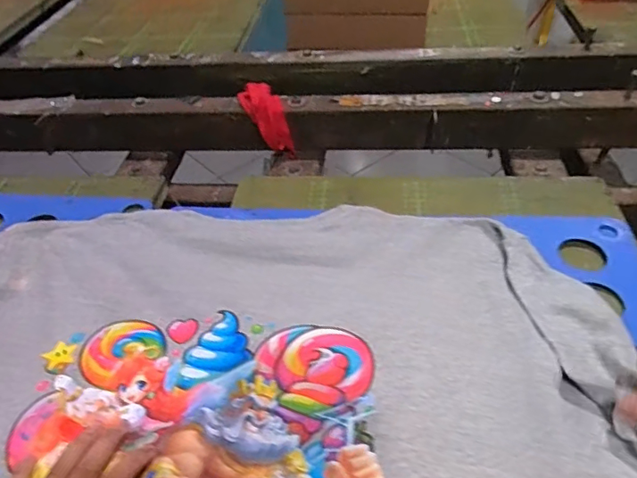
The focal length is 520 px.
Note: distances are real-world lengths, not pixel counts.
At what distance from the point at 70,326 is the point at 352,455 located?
0.263 meters

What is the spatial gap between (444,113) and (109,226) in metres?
0.388

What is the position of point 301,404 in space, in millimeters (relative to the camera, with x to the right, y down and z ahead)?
(-12, 118, 369)

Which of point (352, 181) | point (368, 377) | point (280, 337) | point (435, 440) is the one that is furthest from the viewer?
point (352, 181)

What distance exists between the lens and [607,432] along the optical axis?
0.340 meters

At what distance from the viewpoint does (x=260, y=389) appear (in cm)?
38.3

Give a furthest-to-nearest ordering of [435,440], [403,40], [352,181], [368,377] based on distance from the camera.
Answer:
[403,40] > [352,181] > [368,377] > [435,440]

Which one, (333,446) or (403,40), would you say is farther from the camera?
(403,40)

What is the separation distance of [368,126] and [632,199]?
317 mm

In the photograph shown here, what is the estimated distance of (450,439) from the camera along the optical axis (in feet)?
1.115

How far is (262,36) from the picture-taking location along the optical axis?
1.079 meters

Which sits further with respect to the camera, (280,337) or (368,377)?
(280,337)

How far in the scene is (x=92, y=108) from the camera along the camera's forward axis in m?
0.689

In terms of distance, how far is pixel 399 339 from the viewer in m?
0.405

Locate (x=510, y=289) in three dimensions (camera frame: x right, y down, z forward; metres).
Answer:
(0.159, 0.042, 0.427)

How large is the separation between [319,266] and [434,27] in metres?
0.572

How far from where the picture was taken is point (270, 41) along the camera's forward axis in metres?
1.094

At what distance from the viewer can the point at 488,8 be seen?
3.242 ft

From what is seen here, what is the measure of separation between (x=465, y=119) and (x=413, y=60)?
163mm

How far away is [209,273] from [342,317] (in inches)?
5.10

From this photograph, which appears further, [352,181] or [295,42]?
[295,42]

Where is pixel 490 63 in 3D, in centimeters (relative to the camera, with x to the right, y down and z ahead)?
(23.1, -23.6, 69.7)

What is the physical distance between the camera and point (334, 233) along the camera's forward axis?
0.503 metres
